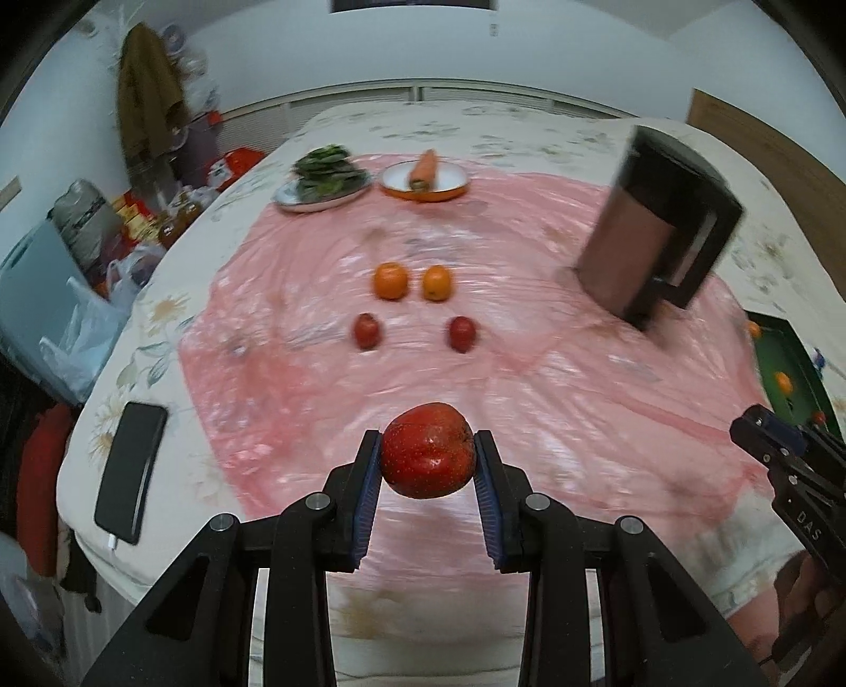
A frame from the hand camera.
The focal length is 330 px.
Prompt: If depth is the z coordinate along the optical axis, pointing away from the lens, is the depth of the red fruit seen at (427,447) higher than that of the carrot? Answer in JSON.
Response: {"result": "no"}

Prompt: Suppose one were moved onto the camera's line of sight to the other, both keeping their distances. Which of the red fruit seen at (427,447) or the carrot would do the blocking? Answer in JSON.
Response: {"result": "the red fruit"}

